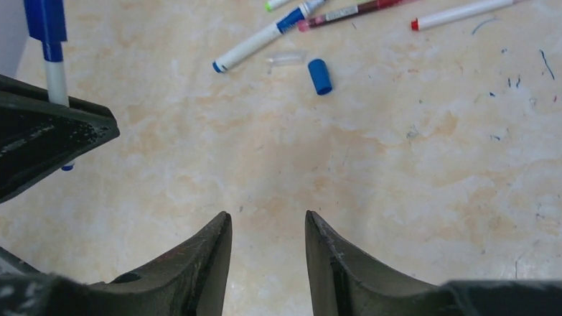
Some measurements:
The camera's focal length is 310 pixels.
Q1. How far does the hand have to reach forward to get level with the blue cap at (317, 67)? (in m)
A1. 0.177 m.

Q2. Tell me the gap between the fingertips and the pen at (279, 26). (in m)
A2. 0.231 m.

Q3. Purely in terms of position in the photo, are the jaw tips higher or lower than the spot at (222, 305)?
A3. Higher.

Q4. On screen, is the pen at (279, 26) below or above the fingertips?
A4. Above.

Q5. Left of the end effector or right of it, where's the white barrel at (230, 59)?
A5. Left.

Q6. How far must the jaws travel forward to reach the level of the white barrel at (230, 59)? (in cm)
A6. 22.6 cm.

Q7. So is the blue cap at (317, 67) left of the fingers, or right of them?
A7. Right.

